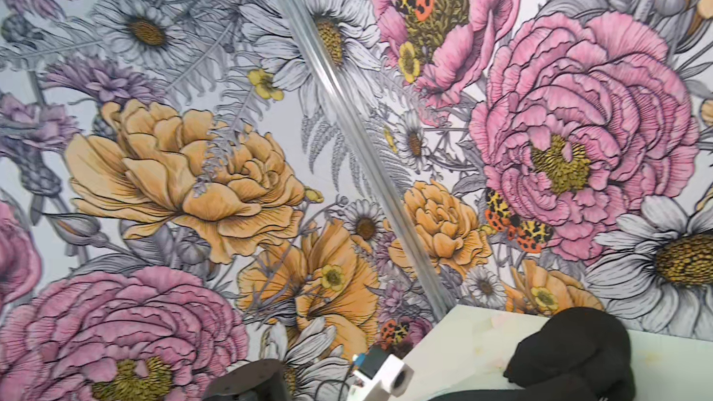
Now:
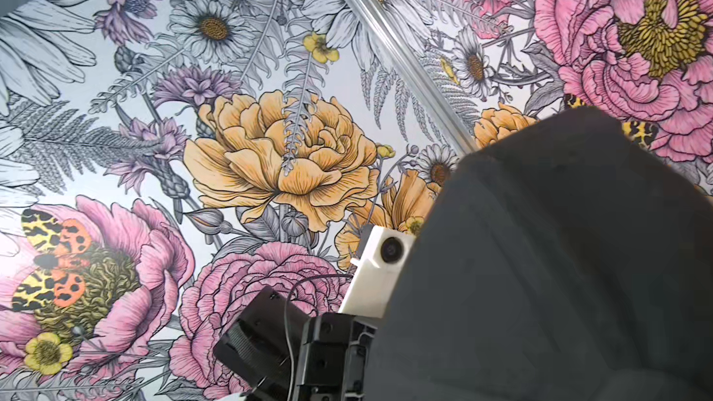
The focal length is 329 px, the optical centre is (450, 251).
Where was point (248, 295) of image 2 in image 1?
[108, 324]
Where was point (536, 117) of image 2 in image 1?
[461, 199]
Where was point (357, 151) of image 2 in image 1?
[283, 189]
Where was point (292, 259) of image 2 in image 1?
[180, 289]
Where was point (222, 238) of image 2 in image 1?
[91, 251]
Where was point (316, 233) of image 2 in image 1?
[217, 265]
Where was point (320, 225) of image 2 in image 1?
[224, 257]
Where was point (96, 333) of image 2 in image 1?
out of view
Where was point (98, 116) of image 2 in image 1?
out of view
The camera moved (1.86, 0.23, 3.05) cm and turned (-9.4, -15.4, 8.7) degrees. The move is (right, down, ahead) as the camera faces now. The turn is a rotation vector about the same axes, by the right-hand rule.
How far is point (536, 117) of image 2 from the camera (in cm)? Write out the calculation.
Match in image 1: (461, 199)
Lens distortion: small, but non-square pixels can throw off triangulation
Estimated depth ≈ 60.2 cm
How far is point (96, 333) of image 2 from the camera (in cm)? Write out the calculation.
Match in image 1: out of view, so can't triangulate
Estimated depth ≈ 55.3 cm
